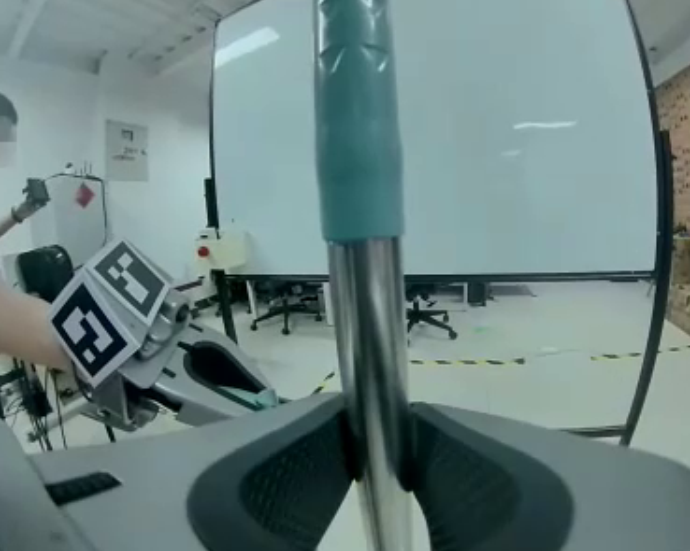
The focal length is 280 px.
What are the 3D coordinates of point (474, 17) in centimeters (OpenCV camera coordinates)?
(27.1, -58.6, 45.0)

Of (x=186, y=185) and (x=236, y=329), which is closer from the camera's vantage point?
(x=236, y=329)

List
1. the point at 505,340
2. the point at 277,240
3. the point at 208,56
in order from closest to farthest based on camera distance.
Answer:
1. the point at 277,240
2. the point at 505,340
3. the point at 208,56

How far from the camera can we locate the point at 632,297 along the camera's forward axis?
6.787ft

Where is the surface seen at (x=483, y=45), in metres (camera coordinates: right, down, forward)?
(0.289, -0.510, 0.462)

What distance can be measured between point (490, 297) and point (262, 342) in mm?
2350

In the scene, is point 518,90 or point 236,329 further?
point 236,329

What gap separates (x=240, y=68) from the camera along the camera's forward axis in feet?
2.388

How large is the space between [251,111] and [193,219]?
9.612 ft

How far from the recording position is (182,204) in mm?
3056

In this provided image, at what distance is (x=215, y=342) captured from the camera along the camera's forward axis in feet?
0.880

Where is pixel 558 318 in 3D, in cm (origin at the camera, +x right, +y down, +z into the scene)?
(184.3, 40.4, 203.9)

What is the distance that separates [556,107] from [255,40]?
0.843 meters

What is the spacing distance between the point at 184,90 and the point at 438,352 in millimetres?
3874

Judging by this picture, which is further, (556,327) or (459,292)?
(459,292)

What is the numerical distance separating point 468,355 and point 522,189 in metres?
1.530

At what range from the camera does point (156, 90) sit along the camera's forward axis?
8.207ft

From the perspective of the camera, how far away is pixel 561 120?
1.428 feet

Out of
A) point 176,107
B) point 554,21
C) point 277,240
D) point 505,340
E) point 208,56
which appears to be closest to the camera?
point 554,21

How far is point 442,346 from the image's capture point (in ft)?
6.458

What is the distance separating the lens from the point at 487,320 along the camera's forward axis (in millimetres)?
2291

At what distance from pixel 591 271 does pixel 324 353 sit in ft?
6.127

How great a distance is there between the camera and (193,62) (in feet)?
7.900
